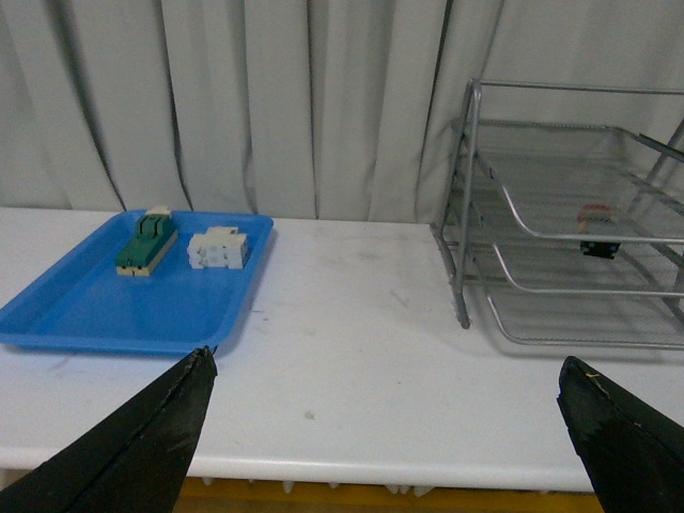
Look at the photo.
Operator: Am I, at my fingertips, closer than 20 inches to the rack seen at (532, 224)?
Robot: Yep.
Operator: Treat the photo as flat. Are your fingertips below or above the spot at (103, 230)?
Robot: Below.
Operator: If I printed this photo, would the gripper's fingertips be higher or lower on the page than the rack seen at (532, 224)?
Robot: Lower.
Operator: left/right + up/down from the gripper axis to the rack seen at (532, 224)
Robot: Right 6.7 inches / down 3.9 inches.
